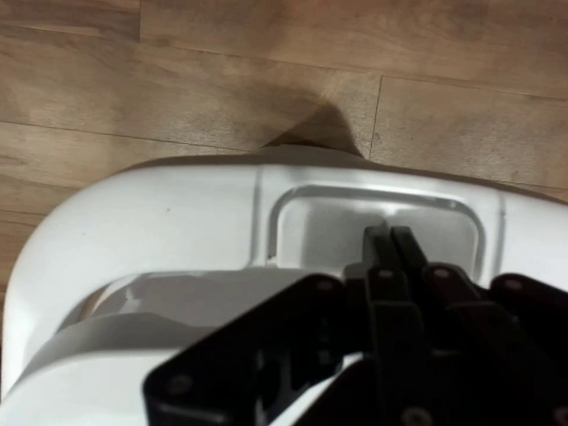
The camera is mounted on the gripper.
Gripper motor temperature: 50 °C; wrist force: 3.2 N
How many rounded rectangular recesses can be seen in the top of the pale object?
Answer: There is one rounded rectangular recess.
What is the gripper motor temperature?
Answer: The gripper motor temperature is 50 °C.
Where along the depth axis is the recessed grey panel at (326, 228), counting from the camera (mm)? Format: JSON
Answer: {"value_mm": 171}
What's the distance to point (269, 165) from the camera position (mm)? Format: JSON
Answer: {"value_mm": 174}
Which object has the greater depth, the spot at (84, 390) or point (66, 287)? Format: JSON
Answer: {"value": "point (66, 287)"}
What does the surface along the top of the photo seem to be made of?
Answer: It seems to be made of wood or a wood-look material.
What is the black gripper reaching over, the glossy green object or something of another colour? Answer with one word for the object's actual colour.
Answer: White
